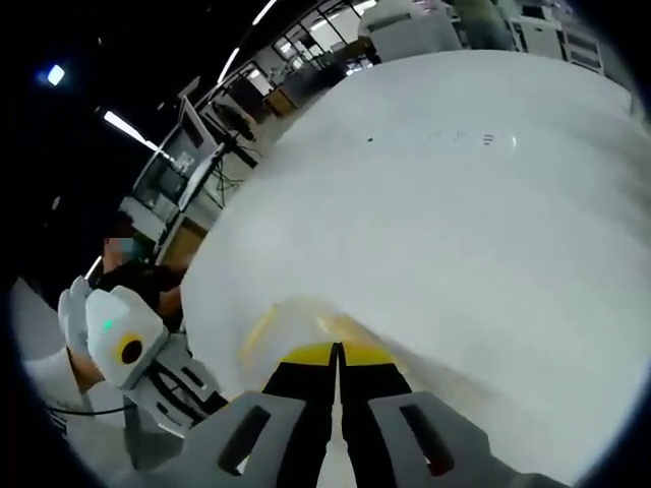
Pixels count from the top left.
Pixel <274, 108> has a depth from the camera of four hundred fifty-four centimetres.
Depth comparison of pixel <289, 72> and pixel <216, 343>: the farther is pixel <289, 72>.
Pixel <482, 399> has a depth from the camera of eleven centimetres.
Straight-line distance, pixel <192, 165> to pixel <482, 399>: five hundred eighty-three centimetres.
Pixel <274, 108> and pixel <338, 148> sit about five hundred fifty-three centimetres from each other.
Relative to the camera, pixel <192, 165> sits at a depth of four hundred eighteen centimetres.
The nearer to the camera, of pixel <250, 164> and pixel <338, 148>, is pixel <338, 148>.
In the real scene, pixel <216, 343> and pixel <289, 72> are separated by six hundred thirty-one centimetres, point to point.
